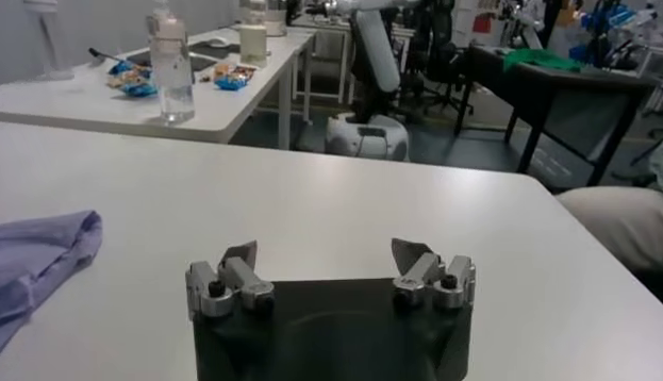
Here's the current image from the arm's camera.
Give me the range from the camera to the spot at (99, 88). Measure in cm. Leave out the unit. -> 88.8
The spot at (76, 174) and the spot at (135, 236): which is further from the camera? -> spot at (76, 174)
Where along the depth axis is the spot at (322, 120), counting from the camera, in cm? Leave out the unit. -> 332.3
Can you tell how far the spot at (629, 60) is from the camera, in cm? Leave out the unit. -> 544.4
